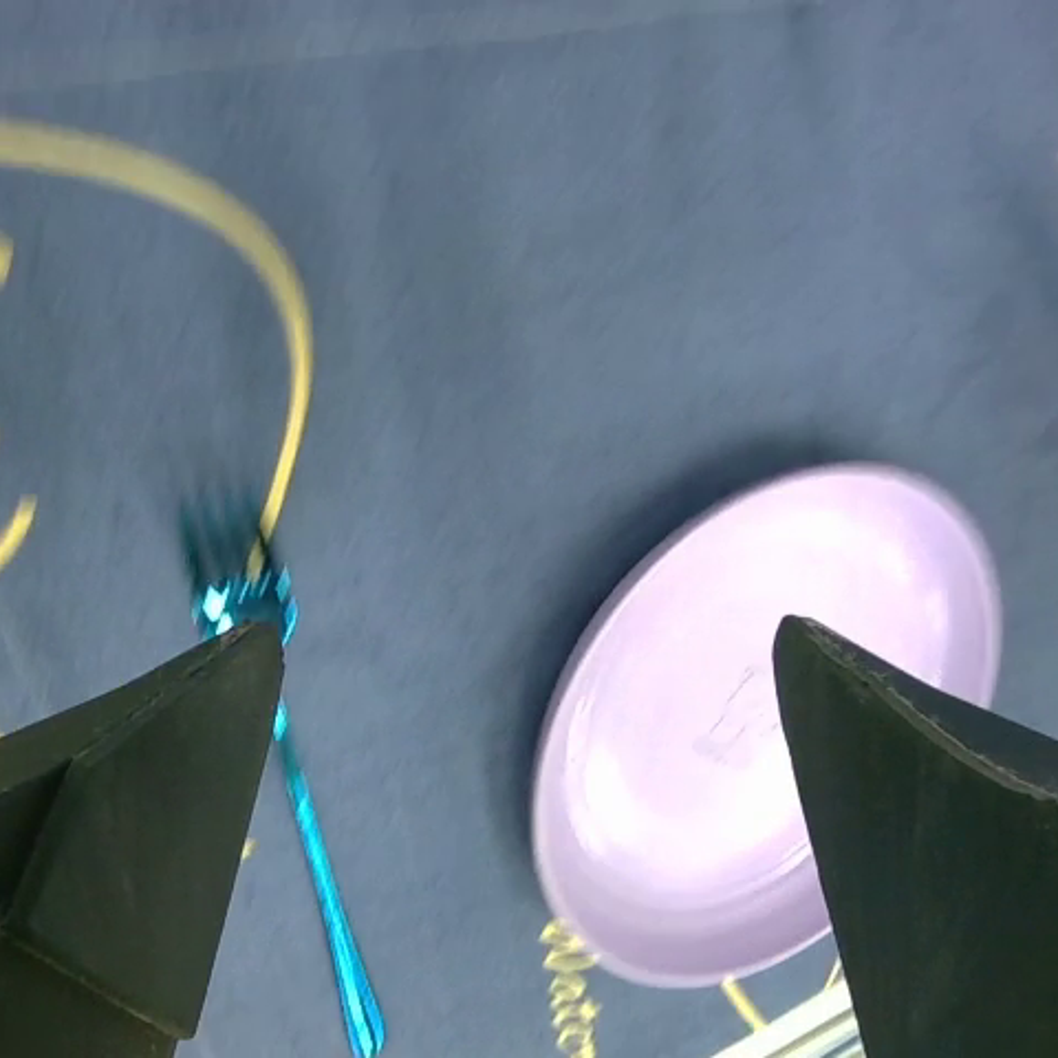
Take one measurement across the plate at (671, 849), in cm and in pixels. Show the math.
Real span ~ 19.3 cm
Opposite edges: (589, 946), (920, 478)
Span in pixels = sqrt((920 - 589)**2 + (946 - 478)**2) = 573 px
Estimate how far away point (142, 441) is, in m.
0.20
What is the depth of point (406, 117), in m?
0.21
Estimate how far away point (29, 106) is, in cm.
17.6
